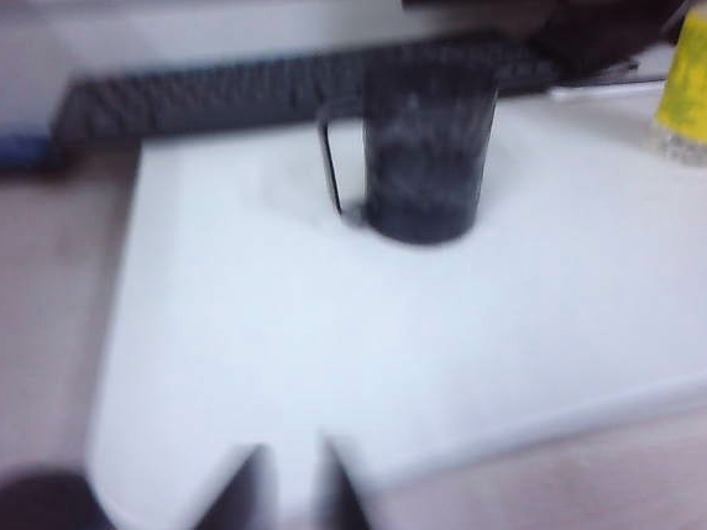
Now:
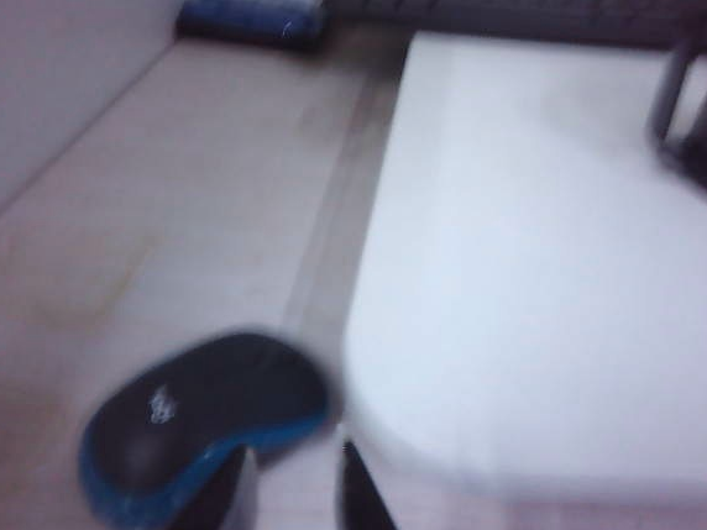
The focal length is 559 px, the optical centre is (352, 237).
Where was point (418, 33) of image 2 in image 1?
[145, 142]
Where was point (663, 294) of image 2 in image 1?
[347, 330]
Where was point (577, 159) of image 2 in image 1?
[286, 232]
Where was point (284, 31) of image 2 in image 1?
[27, 160]
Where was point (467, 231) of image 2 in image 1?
[197, 323]
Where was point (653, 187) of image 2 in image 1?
[342, 241]
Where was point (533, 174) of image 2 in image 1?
[251, 255]
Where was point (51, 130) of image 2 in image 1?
out of view
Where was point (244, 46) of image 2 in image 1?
out of view
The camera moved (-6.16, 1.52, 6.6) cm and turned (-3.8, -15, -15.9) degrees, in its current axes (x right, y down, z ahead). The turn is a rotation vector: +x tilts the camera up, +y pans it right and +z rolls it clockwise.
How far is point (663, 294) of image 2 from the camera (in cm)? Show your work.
Same point in image 1: (347, 330)
Lens distortion: small
With the camera's turn undone = (347, 330) rotated by (3.8, 15, 15.9) degrees = (473, 310)
Parallax in x = 473 − 663 = -190 px
Pixels from centre = 473 − 352 = 121 px
Depth = (focal length × move right − pixels from centre × move ahead) ÷ parallax = (559 × (-6.16) − 121 × 6.6) ÷ (-190) = (-3443.44 − 798.6) ÷ (-190) = -4242.04 ÷ (-190) = 22.3 cm
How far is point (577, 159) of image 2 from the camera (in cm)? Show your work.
Same point in image 1: (286, 232)
Lens distortion: small
With the camera's turn undone = (286, 232) rotated by (3.8, 15, 15.9) degrees = (441, 197)
Parallax in x = 441 − 577 = -136 px
Pixels from centre = 441 − 352 = 89 px
Depth = (focal length × move right − pixels from centre × move ahead) ÷ parallax = (559 × (-6.16) − 89 × 6.6) ÷ (-136) = (-3443.44 − 587.4) ÷ (-136) = -4030.84 ÷ (-136) = 29.6 cm
